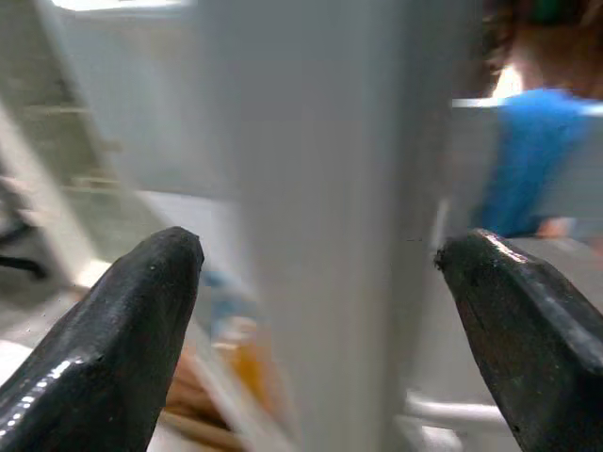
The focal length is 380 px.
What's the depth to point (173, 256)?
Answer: Around 8.3 centimeters.
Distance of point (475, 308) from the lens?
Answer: The camera is 8.4 centimeters from point (475, 308).
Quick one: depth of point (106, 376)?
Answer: Somewhere near 5.8 centimeters.
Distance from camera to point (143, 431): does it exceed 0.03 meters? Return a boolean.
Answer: true
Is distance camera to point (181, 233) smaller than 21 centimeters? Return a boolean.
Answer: true
